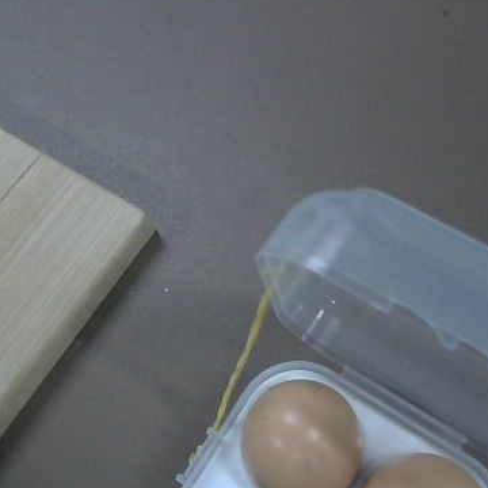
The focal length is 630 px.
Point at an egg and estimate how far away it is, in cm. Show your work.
Position in the image: (300, 433)
Opposite edges: (241, 444), (361, 444)
Apparent span = 361 - 241 = 120 px
Real span ≈ 4.0 cm
Distance = focal length · real span / apparent span = 630 · 4.0 / 120 = 21.0 cm
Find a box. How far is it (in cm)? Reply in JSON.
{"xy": [408, 281], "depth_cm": 13.5}
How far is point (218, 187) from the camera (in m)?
0.31
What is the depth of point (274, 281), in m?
0.19
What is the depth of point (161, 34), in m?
0.35
